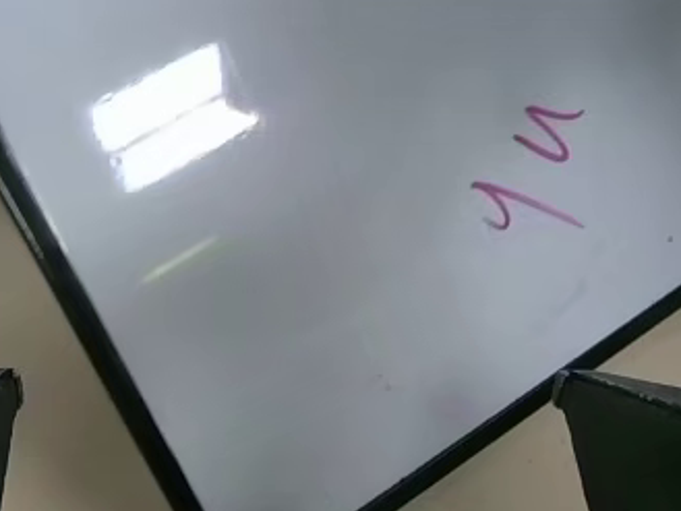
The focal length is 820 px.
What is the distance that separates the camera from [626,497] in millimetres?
93

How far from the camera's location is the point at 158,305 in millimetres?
144

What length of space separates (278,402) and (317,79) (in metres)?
0.06

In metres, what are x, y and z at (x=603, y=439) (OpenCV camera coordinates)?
(0.031, 0.022, 0.100)

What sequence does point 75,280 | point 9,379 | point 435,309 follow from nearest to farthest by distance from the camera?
point 9,379, point 75,280, point 435,309

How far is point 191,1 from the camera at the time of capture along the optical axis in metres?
0.16

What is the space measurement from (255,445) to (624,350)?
88mm

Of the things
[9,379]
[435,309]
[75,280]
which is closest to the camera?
[9,379]

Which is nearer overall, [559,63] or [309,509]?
[309,509]

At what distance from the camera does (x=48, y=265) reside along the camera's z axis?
5.35 inches

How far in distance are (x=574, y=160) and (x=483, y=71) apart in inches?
1.10

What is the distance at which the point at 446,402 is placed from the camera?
16.4 centimetres

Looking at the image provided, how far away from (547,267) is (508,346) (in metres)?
0.02

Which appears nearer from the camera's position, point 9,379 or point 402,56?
point 9,379

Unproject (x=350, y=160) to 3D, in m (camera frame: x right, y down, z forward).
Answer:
(0.002, -0.018, 0.165)

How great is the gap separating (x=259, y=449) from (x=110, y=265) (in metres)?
0.04

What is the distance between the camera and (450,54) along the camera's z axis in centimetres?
17.9

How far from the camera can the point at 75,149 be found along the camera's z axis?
0.14 metres

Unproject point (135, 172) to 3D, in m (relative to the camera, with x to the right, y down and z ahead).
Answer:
(-0.037, -0.015, 0.147)

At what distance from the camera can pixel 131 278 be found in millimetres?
143

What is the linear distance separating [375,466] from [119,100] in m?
0.08

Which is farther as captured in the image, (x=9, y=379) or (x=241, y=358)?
(x=241, y=358)

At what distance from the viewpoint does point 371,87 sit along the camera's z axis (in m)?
0.17
